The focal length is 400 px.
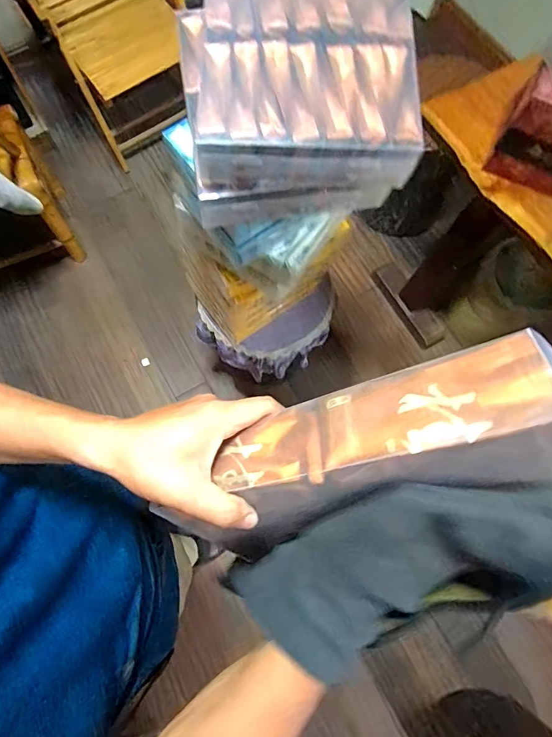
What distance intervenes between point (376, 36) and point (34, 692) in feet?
2.058

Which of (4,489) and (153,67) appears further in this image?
(153,67)

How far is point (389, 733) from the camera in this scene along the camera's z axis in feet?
4.385

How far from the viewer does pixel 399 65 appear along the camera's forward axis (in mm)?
421

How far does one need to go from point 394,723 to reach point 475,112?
5.743 feet

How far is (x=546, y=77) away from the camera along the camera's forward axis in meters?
0.732

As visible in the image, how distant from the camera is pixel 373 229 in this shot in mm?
1699

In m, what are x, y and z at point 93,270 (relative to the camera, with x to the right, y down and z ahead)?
(-0.785, -0.415, 1.646)

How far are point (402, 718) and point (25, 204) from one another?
6.378 feet

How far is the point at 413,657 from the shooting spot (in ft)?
4.636

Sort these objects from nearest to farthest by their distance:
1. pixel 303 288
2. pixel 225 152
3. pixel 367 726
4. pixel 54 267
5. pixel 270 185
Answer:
pixel 225 152 < pixel 270 185 < pixel 303 288 < pixel 367 726 < pixel 54 267

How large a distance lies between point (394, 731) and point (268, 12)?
5.963ft

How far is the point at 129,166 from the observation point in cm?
176.1

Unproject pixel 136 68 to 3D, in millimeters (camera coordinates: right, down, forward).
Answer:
(-543, -1146, 1494)

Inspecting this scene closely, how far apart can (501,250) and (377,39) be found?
1.120 m

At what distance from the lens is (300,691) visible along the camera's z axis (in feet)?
0.915

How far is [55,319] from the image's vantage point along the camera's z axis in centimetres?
167.5

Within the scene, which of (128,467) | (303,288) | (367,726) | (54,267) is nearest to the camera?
(128,467)

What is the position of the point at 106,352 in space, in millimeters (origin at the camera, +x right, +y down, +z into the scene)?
(-773, -71, 1743)

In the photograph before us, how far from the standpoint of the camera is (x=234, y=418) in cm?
28.2

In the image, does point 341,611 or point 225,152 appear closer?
point 341,611

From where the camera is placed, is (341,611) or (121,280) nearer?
(341,611)

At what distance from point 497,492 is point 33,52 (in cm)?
252.0
